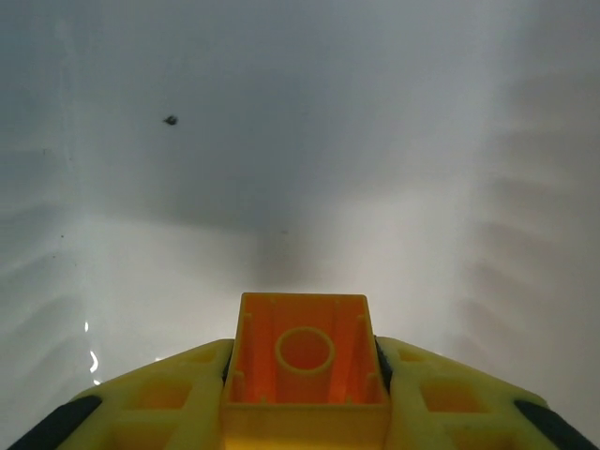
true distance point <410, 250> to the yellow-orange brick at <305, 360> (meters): 0.063
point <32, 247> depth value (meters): 0.097
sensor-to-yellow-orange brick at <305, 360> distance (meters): 0.087
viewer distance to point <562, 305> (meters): 0.100
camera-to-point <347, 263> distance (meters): 0.130
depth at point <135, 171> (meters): 0.113
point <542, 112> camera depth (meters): 0.106
